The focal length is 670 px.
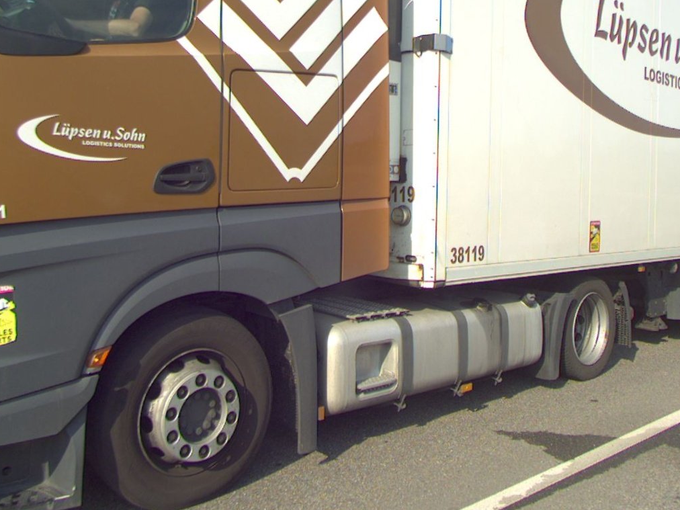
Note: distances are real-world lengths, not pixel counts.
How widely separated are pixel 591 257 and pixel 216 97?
11.8 feet

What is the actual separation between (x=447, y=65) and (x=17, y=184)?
8.74 ft

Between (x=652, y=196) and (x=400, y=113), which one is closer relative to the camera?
(x=400, y=113)

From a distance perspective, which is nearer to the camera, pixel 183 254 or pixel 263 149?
pixel 183 254

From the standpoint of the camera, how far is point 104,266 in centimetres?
282

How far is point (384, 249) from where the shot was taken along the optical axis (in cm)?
423

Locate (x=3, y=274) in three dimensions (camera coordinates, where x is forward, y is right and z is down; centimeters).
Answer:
(256, -130, 7)

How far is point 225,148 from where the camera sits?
319 centimetres

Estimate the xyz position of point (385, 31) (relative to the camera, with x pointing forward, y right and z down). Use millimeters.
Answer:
(3813, 265, -1257)

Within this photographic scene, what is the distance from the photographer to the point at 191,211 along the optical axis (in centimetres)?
312

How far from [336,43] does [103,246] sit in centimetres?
166

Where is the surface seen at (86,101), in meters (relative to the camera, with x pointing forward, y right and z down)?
(2.74, -1.07, -0.62)

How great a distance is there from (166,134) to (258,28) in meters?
0.73

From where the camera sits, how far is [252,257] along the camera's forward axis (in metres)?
3.33

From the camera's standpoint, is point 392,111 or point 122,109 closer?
point 122,109

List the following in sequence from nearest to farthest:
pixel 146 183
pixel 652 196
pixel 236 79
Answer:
pixel 146 183 → pixel 236 79 → pixel 652 196

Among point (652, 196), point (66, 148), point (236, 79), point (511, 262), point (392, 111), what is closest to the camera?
point (66, 148)

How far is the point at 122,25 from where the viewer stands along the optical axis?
298 centimetres

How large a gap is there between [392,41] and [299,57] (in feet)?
3.04

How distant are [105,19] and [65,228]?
95 cm

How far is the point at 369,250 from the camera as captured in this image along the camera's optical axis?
12.7 ft

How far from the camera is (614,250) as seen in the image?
565 cm

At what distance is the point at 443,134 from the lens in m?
4.19
